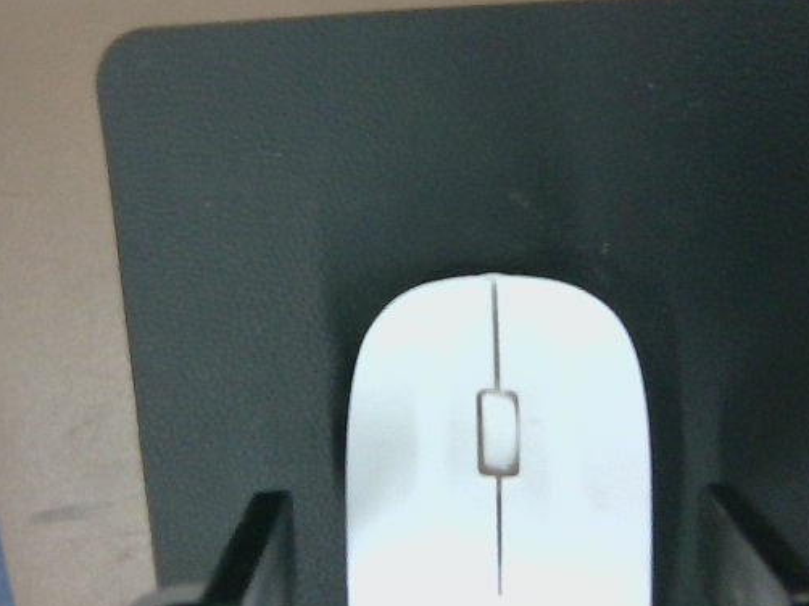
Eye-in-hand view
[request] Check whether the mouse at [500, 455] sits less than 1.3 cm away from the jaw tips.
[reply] no
